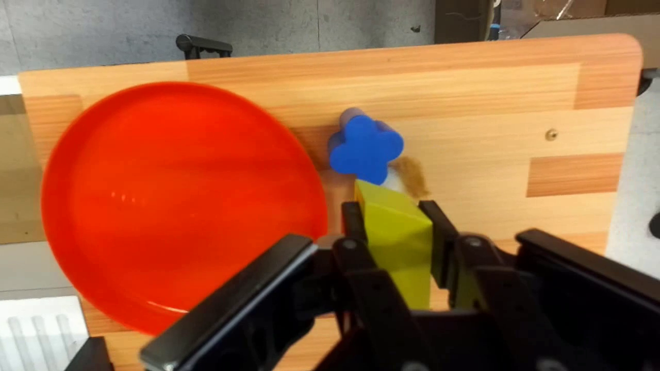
please estimate depth for the yellow wedge-like block
Round it.
Roughly 15 centimetres.
Find an orange plate. Give the pixel, then the depth in cm.
(175, 205), 26 centimetres
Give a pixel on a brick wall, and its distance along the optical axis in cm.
Not found.
Give the pixel coordinates of the wooden countertop.
(489, 102)
Locate a blue flower-shaped block and estimate the distance from the camera (cm).
(366, 147), 22 centimetres
